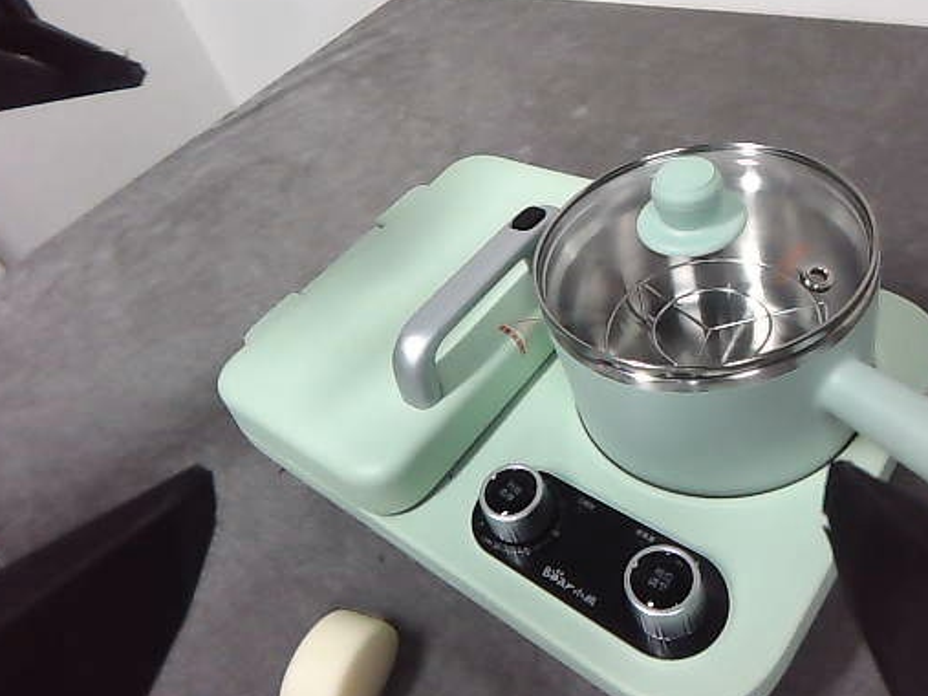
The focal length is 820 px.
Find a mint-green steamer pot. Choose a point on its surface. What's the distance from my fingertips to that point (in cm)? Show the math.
Where the fingertips would meet: pixel (524, 490), depth ≈ 12.3 cm
Mint-green steamer pot: pixel (705, 277), depth ≈ 39.6 cm
Forward = object depth − fingertip depth = 39.6 − 12.3 = 27.3 cm
Right of the fingertips ≈ 8.9 cm
Down from the fingertips ≈ -3.7 cm
Straight-line distance = √(forward² + right² + down²) = √(27.3² + 8.9² + (-3.7)²) = 29.0 cm
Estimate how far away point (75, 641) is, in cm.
9.0
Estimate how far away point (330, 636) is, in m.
0.408
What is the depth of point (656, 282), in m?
0.412
